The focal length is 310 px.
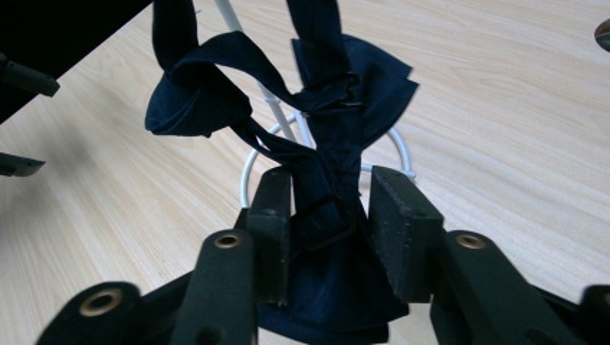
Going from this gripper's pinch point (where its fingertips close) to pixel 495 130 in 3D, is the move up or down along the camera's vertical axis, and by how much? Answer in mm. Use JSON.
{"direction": "up", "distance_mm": 40}

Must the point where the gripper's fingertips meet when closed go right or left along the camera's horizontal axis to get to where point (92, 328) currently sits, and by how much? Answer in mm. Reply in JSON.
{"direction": "left", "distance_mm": 43}

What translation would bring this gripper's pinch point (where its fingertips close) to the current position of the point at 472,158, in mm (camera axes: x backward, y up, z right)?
(-108, 19, 111)

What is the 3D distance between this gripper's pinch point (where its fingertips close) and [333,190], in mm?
15

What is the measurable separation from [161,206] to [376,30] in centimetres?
26.3

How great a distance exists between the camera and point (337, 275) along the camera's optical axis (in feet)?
0.320

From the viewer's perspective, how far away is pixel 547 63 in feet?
0.790

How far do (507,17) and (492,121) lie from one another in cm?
11.5

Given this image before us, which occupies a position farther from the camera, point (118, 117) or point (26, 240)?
point (118, 117)

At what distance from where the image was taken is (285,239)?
0.075 m

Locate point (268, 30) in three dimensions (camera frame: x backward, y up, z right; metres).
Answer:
(-0.355, 0.163, -0.040)

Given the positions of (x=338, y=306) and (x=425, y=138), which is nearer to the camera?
(x=338, y=306)

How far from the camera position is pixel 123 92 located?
0.378 metres

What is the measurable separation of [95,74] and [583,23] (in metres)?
0.532

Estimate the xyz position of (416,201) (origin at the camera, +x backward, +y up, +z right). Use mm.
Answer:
(-81, -7, 29)

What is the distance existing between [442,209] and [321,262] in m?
0.141

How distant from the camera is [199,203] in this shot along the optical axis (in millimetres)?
265

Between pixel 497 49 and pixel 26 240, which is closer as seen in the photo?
pixel 497 49

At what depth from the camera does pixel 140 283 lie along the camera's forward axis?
243mm

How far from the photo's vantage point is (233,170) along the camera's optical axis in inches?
10.68

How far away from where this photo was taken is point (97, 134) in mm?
352

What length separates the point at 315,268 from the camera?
0.098 meters

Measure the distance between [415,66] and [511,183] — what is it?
128mm

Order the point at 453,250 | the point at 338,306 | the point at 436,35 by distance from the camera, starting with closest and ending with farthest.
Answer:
the point at 453,250 → the point at 338,306 → the point at 436,35

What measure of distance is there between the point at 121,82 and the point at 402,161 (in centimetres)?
35.7

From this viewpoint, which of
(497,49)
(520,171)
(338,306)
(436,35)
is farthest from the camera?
(436,35)

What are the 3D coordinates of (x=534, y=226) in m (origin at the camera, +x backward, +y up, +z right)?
(-0.190, -0.033, 0.141)
